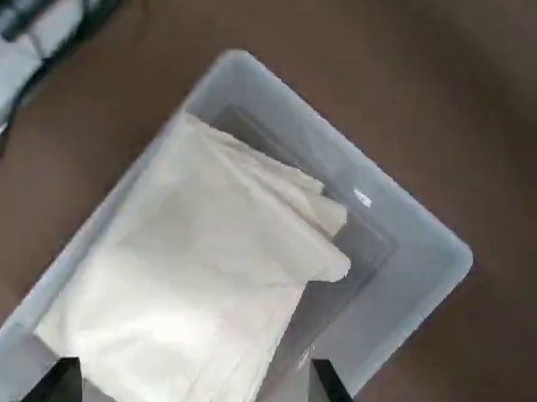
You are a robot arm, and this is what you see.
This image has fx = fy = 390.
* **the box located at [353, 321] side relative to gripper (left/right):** right
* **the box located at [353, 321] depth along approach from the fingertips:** 21.0 cm
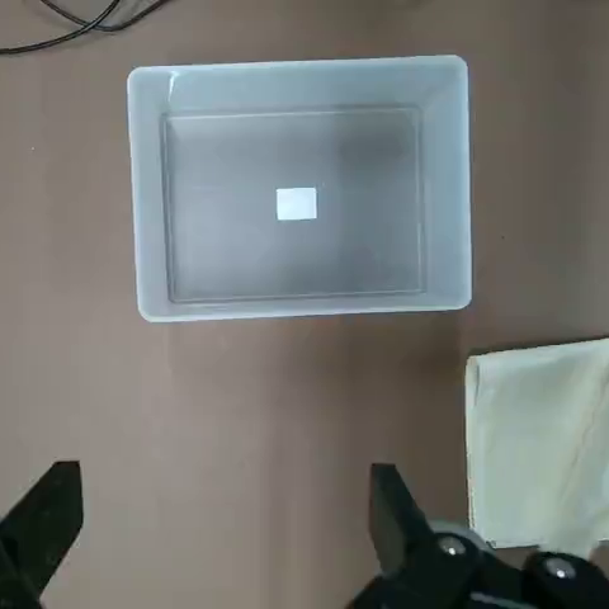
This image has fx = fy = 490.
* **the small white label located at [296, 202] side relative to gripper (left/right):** right
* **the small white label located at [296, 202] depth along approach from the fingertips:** 42.9 cm
